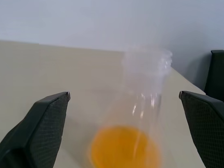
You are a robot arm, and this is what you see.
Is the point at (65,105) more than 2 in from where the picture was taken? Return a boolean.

true

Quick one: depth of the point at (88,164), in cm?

Approximately 20.3 cm.

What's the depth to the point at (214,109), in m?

Estimated at 0.068 m.

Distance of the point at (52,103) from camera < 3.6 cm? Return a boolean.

false

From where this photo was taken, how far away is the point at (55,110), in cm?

Maybe 7.5 cm.

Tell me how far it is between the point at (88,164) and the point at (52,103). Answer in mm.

Just about 159 mm.

